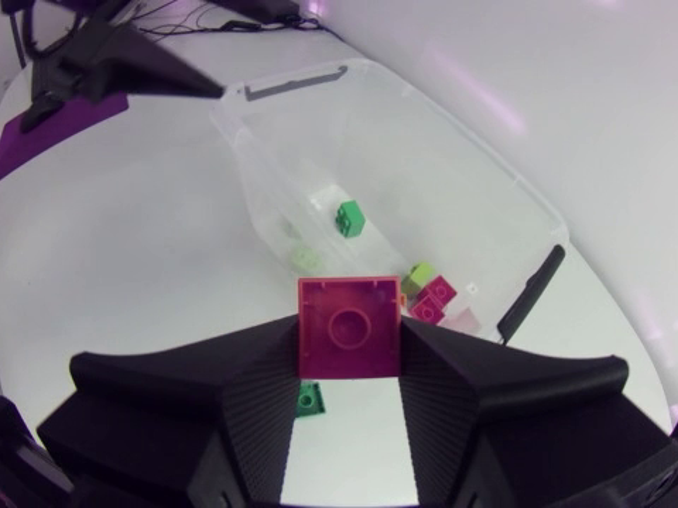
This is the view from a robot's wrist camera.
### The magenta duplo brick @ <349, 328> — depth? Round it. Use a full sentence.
In camera coordinates, the magenta duplo brick @ <349, 328> has a depth of 10 cm.

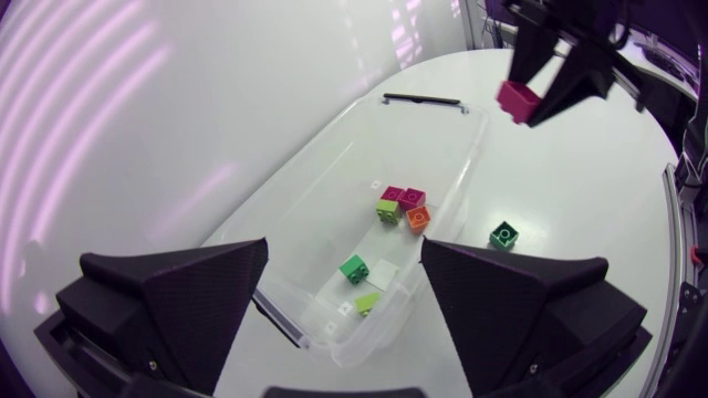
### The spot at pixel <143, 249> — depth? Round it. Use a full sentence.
In camera coordinates, the spot at pixel <143, 249> has a depth of 42 cm.

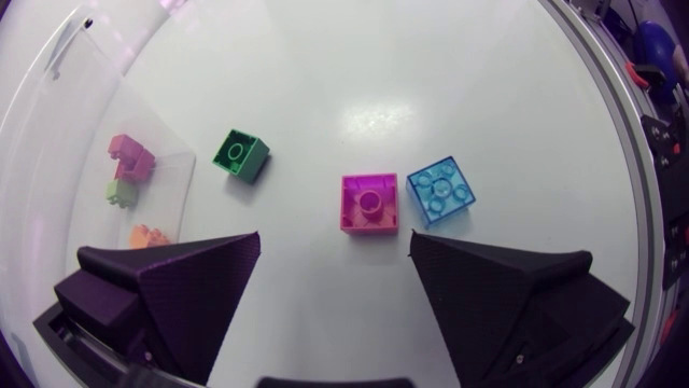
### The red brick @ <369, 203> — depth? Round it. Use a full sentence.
In camera coordinates, the red brick @ <369, 203> has a depth of 14 cm.

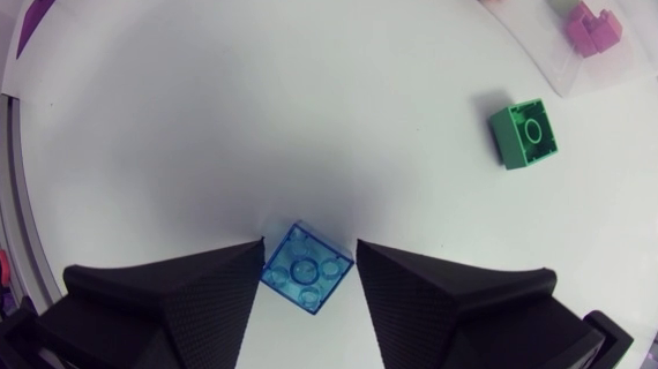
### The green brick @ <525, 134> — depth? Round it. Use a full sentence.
In camera coordinates, the green brick @ <525, 134> has a depth of 11 cm.

